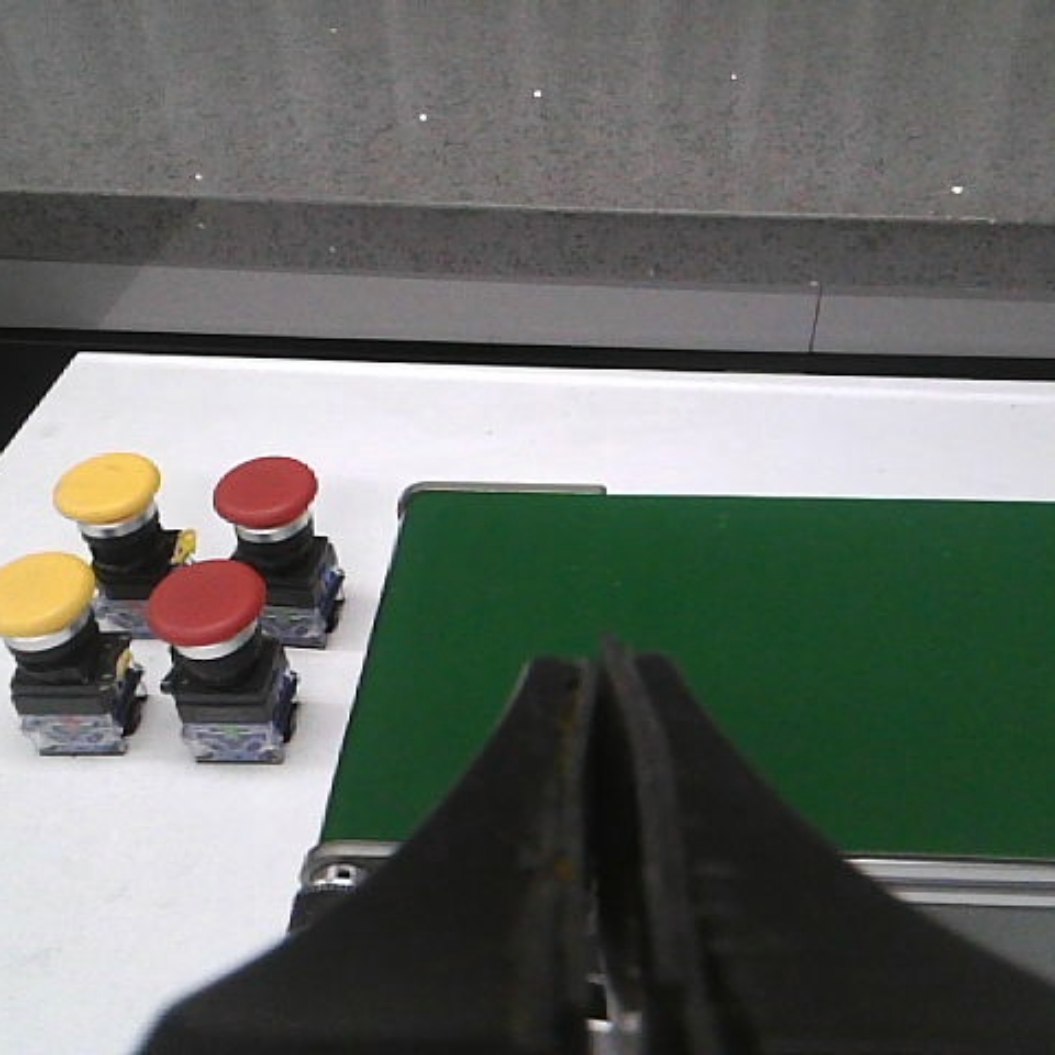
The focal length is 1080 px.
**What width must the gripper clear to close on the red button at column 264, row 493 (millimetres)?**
roughly 37 millimetres

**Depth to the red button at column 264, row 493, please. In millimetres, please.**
roughly 404 millimetres

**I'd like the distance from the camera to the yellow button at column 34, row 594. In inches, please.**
roughly 14.3 inches

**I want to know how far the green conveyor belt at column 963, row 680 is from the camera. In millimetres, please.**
roughly 343 millimetres

